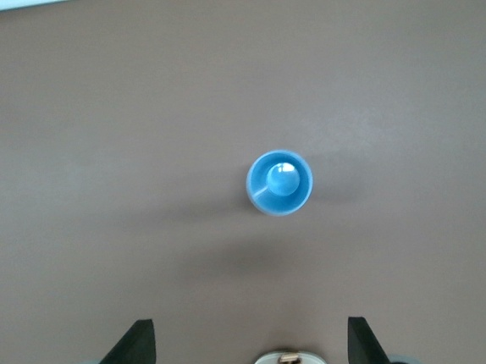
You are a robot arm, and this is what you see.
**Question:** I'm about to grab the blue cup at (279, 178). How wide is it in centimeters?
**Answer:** 8.6 centimeters

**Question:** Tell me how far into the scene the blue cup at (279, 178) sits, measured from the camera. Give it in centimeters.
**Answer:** 50.0 centimeters

